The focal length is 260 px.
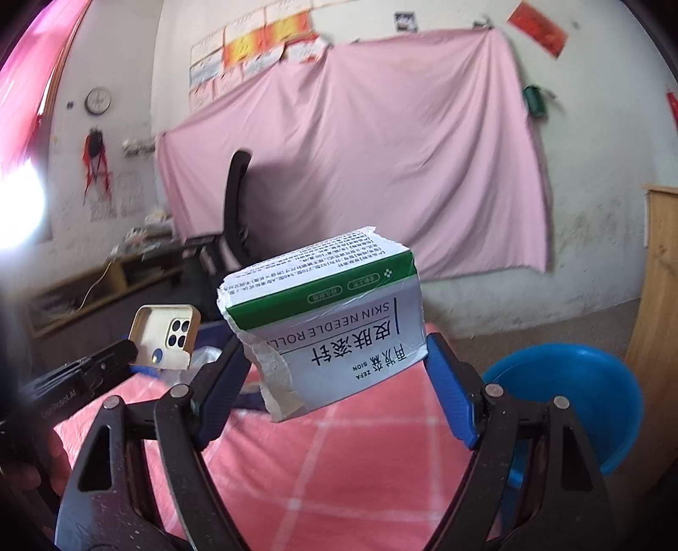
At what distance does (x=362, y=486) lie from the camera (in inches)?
5.71

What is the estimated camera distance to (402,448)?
174 mm

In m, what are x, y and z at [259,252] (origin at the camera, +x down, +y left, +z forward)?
(-0.083, 0.359, 1.203)

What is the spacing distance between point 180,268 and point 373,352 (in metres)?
1.381

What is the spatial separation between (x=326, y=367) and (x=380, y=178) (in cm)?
100.1

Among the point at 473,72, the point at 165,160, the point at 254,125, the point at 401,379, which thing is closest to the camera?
the point at 401,379

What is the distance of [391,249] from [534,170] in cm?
108.1

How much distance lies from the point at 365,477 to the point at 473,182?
1027 mm

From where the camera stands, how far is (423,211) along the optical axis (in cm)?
96.3

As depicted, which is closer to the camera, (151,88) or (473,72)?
(473,72)

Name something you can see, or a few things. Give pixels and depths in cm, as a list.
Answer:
- torn white-green carton [339, 322]: 9.3 cm

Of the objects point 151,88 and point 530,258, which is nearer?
point 530,258

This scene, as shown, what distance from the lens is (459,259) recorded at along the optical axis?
990mm

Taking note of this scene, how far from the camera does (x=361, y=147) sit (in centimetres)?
97.9

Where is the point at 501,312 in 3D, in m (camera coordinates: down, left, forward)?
(0.199, -0.786, 1.028)

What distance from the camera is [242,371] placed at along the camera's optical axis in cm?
9.3

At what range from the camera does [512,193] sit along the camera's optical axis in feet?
2.796

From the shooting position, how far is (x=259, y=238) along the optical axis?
118.5 cm
